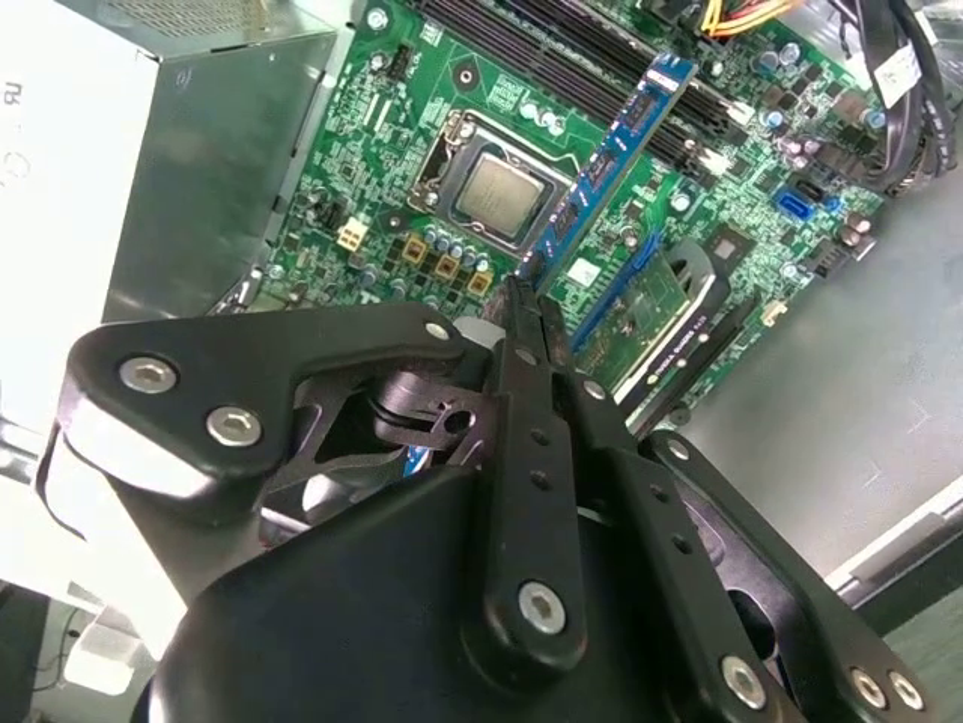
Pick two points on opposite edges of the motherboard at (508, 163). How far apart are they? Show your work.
True size ≈ 25.1 cm
Endpoints: (328, 107), (839, 267)
Size in the image = √((839 - 328)² + (267 - 107)²) = 535 px
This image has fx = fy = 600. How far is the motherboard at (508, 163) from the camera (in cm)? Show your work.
Distance from the camera = focal length × true size / size in the image = 600 × 25.1 / 535 = 28.1 cm
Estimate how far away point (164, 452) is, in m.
0.07
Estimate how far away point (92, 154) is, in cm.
14.4
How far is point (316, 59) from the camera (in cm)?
24.9
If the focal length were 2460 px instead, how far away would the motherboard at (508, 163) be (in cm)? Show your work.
Distance from the camera = focal length × true size / size in the image = 2460 × 25.1 / 535 = 115.4 cm
